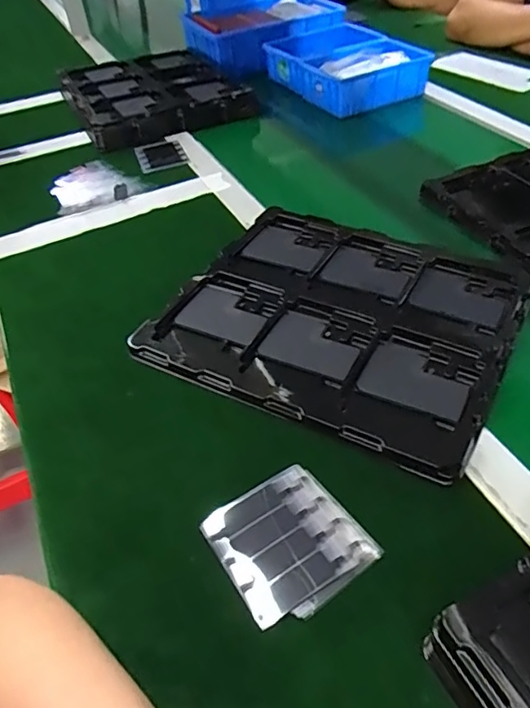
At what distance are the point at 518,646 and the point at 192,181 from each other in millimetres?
660

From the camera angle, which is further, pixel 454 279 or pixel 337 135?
pixel 337 135

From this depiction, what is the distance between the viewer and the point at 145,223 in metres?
0.718

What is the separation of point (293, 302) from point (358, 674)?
0.336m

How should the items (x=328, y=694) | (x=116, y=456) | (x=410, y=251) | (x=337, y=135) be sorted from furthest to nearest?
(x=337, y=135) > (x=410, y=251) > (x=116, y=456) > (x=328, y=694)

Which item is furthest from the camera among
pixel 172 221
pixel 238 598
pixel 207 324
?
pixel 172 221

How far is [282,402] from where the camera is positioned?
0.455 meters

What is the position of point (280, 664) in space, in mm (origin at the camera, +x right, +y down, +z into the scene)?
(9, 185, 325)

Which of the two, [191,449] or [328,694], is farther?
[191,449]

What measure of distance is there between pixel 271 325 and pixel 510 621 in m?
0.326

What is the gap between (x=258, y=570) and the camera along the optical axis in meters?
0.367

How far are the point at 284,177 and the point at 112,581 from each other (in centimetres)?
79.4

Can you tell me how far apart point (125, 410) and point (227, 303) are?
156mm

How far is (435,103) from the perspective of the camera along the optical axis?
36.36 inches

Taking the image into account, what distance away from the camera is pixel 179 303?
56.5cm

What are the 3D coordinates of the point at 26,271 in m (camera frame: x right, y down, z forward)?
(-0.290, -0.101, 0.663)

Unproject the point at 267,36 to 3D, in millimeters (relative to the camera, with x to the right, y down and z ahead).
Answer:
(6, -635, 1081)

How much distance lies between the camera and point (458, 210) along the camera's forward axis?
0.672 m

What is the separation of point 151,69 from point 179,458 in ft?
2.756

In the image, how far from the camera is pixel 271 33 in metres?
1.082

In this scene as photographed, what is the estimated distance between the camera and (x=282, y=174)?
0.988m

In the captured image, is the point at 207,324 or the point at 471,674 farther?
the point at 207,324

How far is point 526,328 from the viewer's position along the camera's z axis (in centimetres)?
53.1
